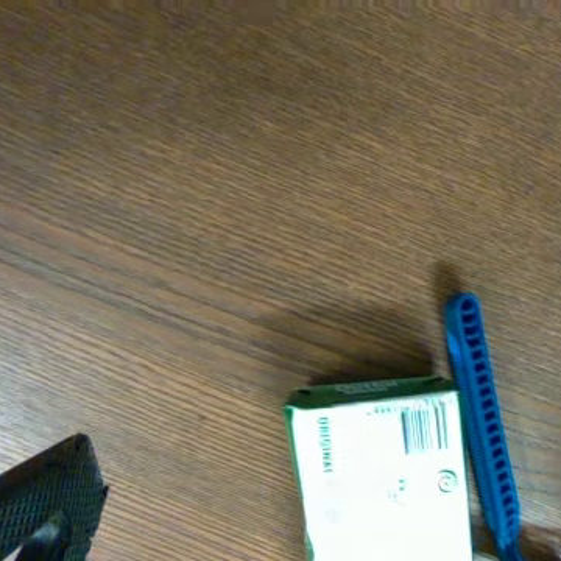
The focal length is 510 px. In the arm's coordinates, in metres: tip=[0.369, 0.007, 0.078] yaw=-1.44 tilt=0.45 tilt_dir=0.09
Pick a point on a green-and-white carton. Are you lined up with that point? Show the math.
Green-and-white carton: pixel (373, 429)
Going straight down, the gripper lands at: (341, 383)
Offset right in the picture: about 0.010 m
Offset up in the picture: about -0.011 m
Picture right, in the arm's axes = (cos(yaw), sin(yaw)) = (cos(-1.44), sin(-1.44)) = (0.130, -0.991)
Picture up, in the arm's axes = (-sin(yaw), cos(yaw)) = (0.991, 0.130)
Move = offset right * picture right + offset up * picture up = 0.010 * (0.130, -0.991) + (-0.011) * (0.991, 0.130) = (-0.010, -0.011) m
Target = tip + move = (0.369, 0.007) + (-0.010, -0.011) = (0.359, -0.004) m
Distance to move = sqrt((-0.010)^2 + (-0.011)^2) = 0.015 m
Lined up (within 0.02 m)? 0.015 < 0.02, so yes
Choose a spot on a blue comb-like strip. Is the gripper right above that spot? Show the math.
Blue comb-like strip: pixel (463, 312)
Going straight down, the gripper lands at: (341, 383)
Offset right in the picture: about 0.041 m
Offset up in the picture: about 0.023 m
Picture right, in the arm's axes = (cos(yaw), sin(yaw)) = (cos(-1.44), sin(-1.44)) = (0.130, -0.991)
Picture up, in the arm's axes = (-sin(yaw), cos(yaw)) = (0.991, 0.130)
Move = offset right * picture right + offset up * picture up = 0.041 * (0.130, -0.991) + 0.023 * (0.991, 0.130) = (0.028, -0.038) m
Target = tip + move = (0.369, 0.007) + (0.028, -0.038) = (0.397, -0.031) m
Distance to move = sqrt(0.028^2 + (-0.038)^2) = 0.047 m
Lined up (within 0.02 m)? 0.047 >= 0.02, so no
